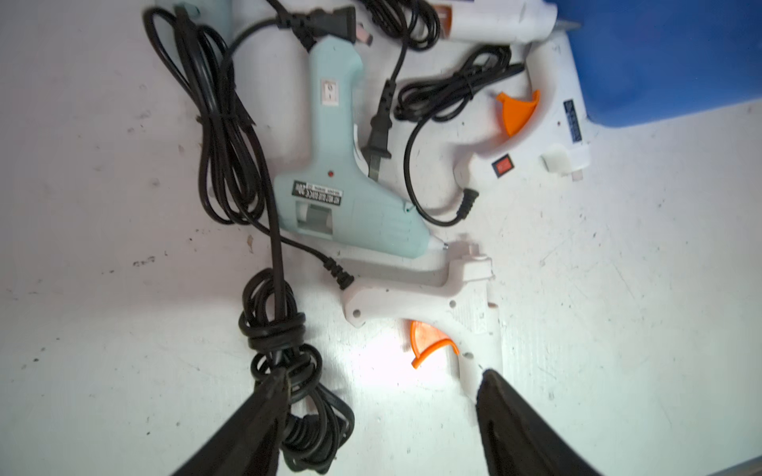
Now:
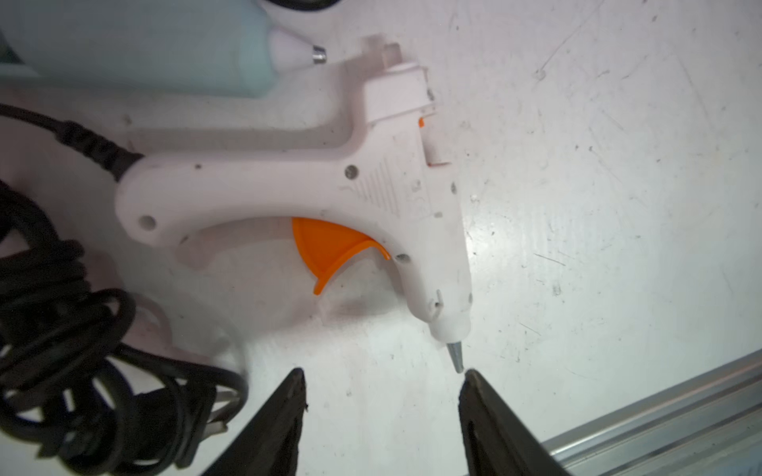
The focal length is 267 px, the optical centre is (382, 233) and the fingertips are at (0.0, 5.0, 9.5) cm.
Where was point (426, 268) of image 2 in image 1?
[480, 364]
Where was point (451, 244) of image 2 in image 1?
[495, 352]
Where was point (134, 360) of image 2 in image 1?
[319, 391]
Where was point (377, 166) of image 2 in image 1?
[464, 303]
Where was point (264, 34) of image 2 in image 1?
[427, 237]
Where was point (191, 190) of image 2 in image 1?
[381, 301]
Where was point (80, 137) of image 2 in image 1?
[335, 267]
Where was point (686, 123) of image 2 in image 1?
[623, 300]
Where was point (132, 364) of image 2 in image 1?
[317, 393]
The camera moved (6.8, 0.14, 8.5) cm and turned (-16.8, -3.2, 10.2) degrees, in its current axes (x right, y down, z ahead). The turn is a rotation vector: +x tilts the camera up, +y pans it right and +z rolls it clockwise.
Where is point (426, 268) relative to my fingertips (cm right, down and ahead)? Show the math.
Same point in image 1: (480, 364)
Lens distortion: small
Corrected for the turn = (480, 364) rotated by (16.8, 3.2, -10.2) degrees = (502, 260)
Parallax in x = 502 - 426 = 76 px
Pixels from centre = 502 - 382 = 120 px
Depth = (focal length × move right - pixels from centre × move ahead) / parallax = (267 × 6.8 - 120 × 8.5) / 76 = (1815.6 - 1020) / 76 = 795.6 / 76 = 10.5 cm
Right of the camera = (x - centre x) × depth / focal length = (426 - 382) × 10.5 / 267 = 1.7 cm
Down from the camera = (y - centre y) × depth / focal length = (268 - 233) × 10.5 / 267 = 1.4 cm
Offset = (right, down, depth) - fingertips = (1.7, 1.4, 10.5) - (0.0, 5.0, 9.5) = (1.7, -3.6, 1.0) cm
Would the fingertips close on that exact spot? no
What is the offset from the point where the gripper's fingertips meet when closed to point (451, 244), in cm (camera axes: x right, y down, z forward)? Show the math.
Same point in image 1: (495, 352)
Lens distortion: small
Corrected for the turn = (495, 352) rotated by (16.8, 3.2, -10.2) degrees = (516, 248)
Parallax in x = 516 - 451 = 65 px
Pixels from centre = 516 - 382 = 134 px
Depth = (focal length × move right - pixels from centre × move ahead) / parallax = (267 × 6.8 - 134 × 8.5) / 65 = (1815.6 - 1139) / 65 = 676.6 / 65 = 10.4 cm
Right of the camera = (x - centre x) × depth / focal length = (451 - 382) × 10.4 / 267 = 2.7 cm
Down from the camera = (y - centre y) × depth / focal length = (244 - 233) × 10.4 / 267 = 0.4 cm
Offset = (right, down, depth) - fingertips = (2.7, 0.4, 10.4) - (0.0, 5.0, 9.5) = (2.7, -4.6, 0.9) cm
Would the fingertips close on that exact spot? no
